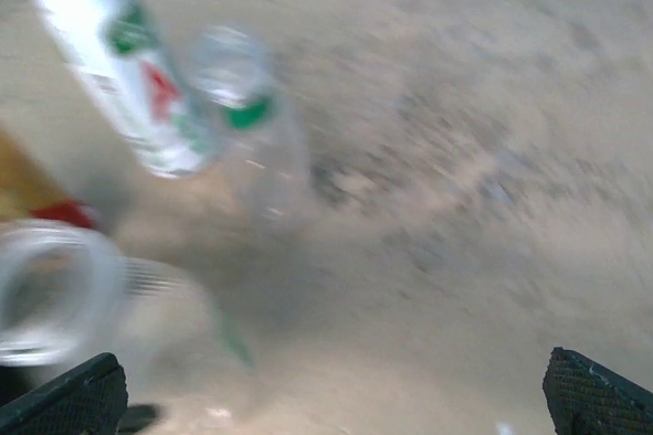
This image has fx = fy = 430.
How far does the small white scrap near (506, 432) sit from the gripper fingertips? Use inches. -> 8.6 inches away.
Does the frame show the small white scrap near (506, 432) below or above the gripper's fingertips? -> The small white scrap near (506, 432) appears below the gripper's fingertips in the frame.
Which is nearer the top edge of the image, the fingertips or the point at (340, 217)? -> The point at (340, 217) is closer to the top edge than the fingertips.
